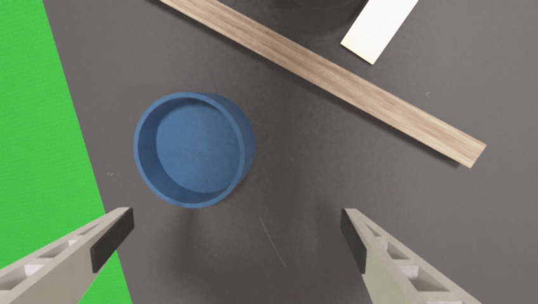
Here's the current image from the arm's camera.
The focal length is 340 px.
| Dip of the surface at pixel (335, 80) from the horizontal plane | 0 deg |
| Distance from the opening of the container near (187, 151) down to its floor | 2 centimeters |
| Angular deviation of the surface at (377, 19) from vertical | 90 deg |
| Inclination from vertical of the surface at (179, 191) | 1 deg |
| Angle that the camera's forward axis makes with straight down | 14 deg |
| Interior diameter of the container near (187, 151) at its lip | 5 centimeters |
